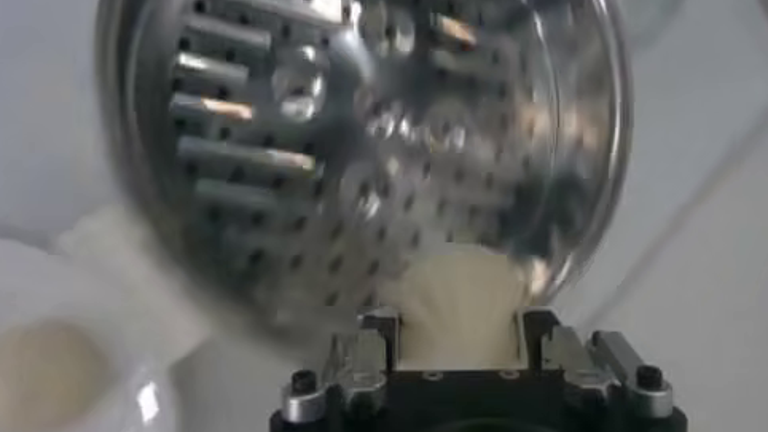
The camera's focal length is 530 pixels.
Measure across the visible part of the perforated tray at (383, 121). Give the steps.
Physical size: about 29.8 cm
Edges: (105, 119), (631, 119)
Size in pixels = 631 - 105 = 526 px
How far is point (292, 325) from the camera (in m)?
0.31
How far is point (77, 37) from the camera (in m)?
0.40
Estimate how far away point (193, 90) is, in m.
0.30
